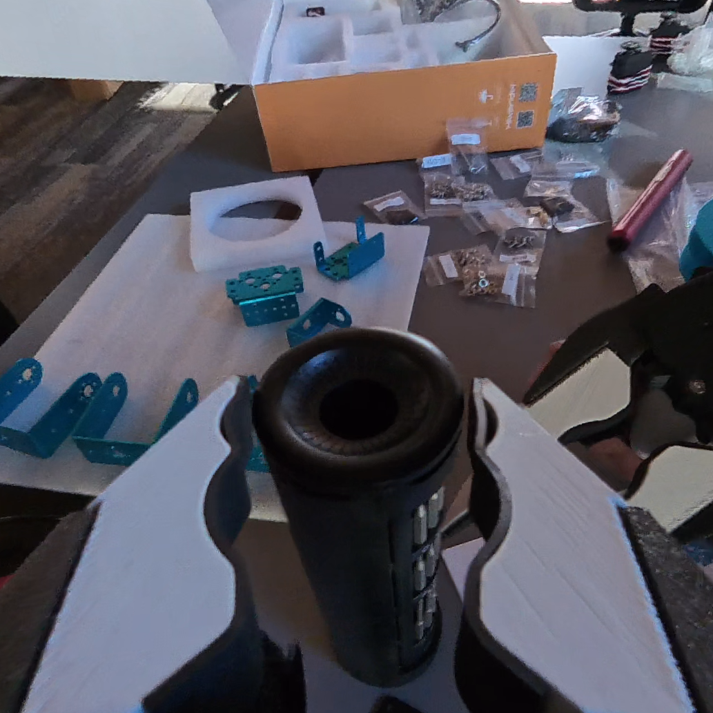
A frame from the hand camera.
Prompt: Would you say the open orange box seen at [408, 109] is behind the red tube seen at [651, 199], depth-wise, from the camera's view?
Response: Yes.

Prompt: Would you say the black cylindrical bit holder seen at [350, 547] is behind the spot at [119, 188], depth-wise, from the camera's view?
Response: No.

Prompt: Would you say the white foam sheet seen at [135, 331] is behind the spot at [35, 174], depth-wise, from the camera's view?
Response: No.

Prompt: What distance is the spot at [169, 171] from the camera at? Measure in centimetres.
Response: That's 65.5cm.

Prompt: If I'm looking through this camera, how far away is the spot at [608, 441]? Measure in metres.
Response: Its depth is about 0.257m.

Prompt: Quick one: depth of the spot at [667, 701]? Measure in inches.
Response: The camera is 2.3in from the spot at [667, 701].

